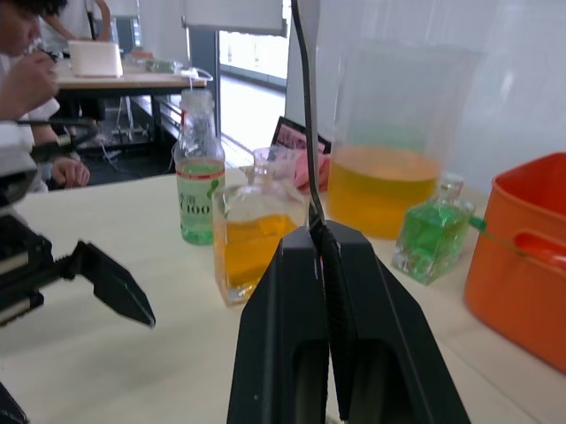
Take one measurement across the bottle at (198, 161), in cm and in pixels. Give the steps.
Physical size ≈ 20.0 cm
Opposite edges: (198, 89), (198, 244)
Size in the image = 244 - 89 = 155 px
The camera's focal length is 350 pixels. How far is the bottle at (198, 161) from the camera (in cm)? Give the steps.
Depth = focal length · physical size / size in the image = 350 · 20.0 / 155 = 45.2 cm
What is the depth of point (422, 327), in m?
0.06
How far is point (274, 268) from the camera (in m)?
0.07
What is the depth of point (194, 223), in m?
0.47
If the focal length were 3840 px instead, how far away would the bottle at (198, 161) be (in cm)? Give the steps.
Depth = focal length · physical size / size in the image = 3840 · 20.0 / 155 = 495.5 cm
